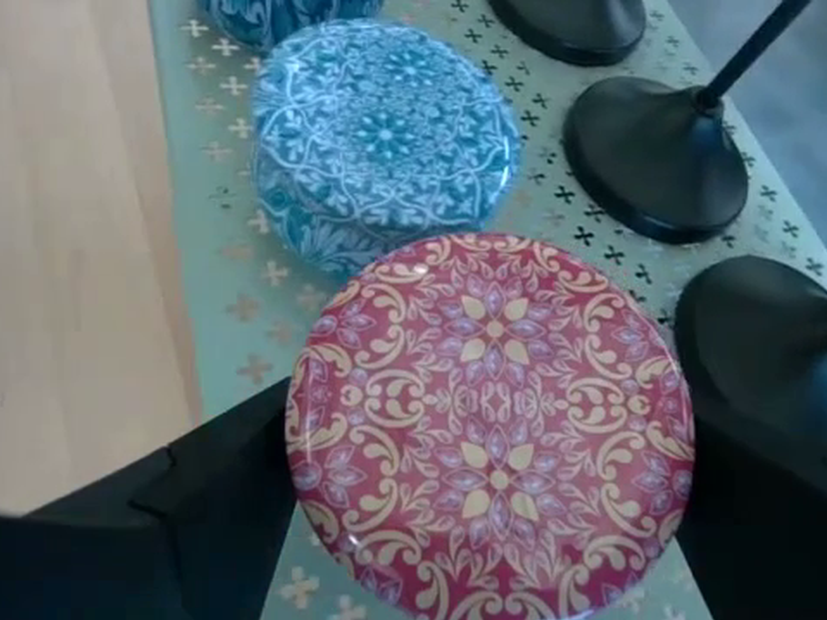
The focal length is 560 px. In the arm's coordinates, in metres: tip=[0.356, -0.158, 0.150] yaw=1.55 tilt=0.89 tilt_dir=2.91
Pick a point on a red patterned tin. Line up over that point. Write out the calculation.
Red patterned tin: pixel (492, 423)
Where the gripper would land: (481, 401)
Offset right in the picture ~ -0.008 m
Offset up in the picture ~ -0.012 m
Picture right, in the arm's axes = (cos(yaw), sin(yaw)) = (cos(1.55), sin(1.55)) = (0.021, 1.000)
Picture up, in the arm's axes = (-sin(yaw), cos(yaw)) = (-1.000, 0.021)
Move = offset right * picture right + offset up * picture up = -0.008 * (0.021, 1.000) + (-0.012) * (-1.000, 0.021) = (0.012, -0.008) m
Target = tip + move = (0.356, -0.158) + (0.012, -0.008) = (0.368, -0.166) m
Length of the move = sqrt(0.012**2 + (-0.008)**2) = 0.014 m
Already lined up (within 0.02 m)? 0.014 < 0.02, so yes
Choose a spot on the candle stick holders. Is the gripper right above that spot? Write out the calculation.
Candle stick holders: pixel (658, 156)
Where the gripper would land: (481, 401)
Offset right in the picture ~ 0.070 m
Offset up in the picture ~ 0.094 m
Picture right, in the arm's axes = (cos(yaw), sin(yaw)) = (cos(1.55), sin(1.55)) = (0.021, 1.000)
Picture up, in the arm's axes = (-sin(yaw), cos(yaw)) = (-1.000, 0.021)
Move = offset right * picture right + offset up * picture up = 0.070 * (0.021, 1.000) + 0.094 * (-1.000, 0.021) = (-0.093, 0.072) m
Target = tip + move = (0.356, -0.158) + (-0.093, 0.072) = (0.263, -0.086) m
Length of the move = sqrt((-0.093)**2 + 0.072**2) = 0.118 m
Lined up (within 0.02 m)? 0.118 >= 0.02, so no
